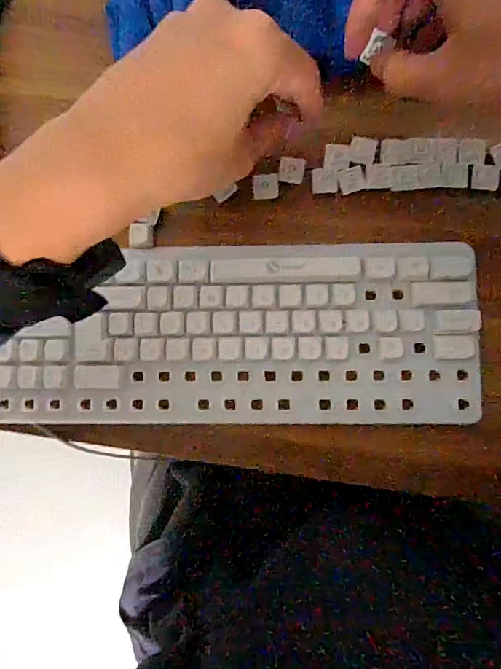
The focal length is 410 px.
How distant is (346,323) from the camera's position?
0.957 ft

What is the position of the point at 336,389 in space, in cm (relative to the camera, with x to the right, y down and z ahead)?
(6.0, 3.9, 29.0)

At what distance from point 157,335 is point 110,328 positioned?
35mm

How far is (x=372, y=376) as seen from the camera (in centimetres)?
28.9

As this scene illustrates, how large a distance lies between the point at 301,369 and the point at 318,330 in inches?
1.19

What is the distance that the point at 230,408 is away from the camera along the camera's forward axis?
0.962 feet

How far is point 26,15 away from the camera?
0.313 metres

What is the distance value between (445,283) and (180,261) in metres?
0.187

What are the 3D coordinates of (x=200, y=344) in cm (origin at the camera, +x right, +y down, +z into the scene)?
(-3.6, 0.7, 29.6)

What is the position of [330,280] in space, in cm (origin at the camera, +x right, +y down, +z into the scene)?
(5.7, -3.8, 29.2)

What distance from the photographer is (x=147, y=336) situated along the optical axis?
0.980 ft

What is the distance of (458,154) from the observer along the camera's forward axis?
297mm

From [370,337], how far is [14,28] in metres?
0.352

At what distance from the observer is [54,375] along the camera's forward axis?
11.75 inches

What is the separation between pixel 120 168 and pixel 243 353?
0.151 meters

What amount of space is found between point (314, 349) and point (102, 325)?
0.153 metres

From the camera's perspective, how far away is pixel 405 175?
0.302 metres

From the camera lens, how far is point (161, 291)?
0.300m
